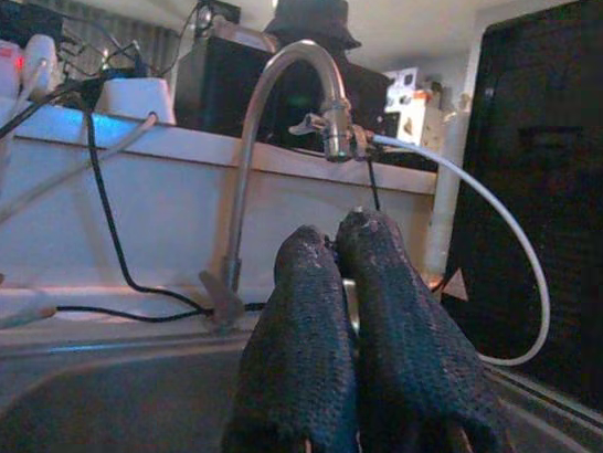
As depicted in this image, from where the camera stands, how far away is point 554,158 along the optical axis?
500mm

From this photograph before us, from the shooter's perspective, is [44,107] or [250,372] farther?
[44,107]

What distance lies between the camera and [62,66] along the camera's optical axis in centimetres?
47.9

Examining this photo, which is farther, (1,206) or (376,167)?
(376,167)

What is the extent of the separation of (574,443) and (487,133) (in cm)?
35.9

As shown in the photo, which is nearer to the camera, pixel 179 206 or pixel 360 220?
pixel 360 220

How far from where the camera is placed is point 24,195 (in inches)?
17.94

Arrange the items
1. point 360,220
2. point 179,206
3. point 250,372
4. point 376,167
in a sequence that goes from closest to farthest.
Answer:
point 250,372 < point 360,220 < point 179,206 < point 376,167

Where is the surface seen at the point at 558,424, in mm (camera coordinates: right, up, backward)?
(253, -195, -440)

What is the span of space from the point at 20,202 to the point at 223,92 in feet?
1.007

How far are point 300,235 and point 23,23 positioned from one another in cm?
51.9

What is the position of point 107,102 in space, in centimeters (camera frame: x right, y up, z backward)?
(-20.3, 12.9, -46.0)

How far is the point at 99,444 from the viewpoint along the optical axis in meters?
0.432

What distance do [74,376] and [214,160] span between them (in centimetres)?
27.4

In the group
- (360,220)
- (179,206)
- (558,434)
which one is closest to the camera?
(360,220)

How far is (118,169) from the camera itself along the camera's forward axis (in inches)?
19.66

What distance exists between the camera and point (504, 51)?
1.818 ft

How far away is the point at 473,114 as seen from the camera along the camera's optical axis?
59.1cm

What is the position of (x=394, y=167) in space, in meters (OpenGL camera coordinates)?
(0.145, 0.091, -0.695)

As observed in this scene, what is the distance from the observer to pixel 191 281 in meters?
0.562

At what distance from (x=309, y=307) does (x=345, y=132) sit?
0.328 meters

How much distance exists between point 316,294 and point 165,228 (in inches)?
19.35

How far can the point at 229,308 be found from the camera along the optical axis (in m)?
0.511
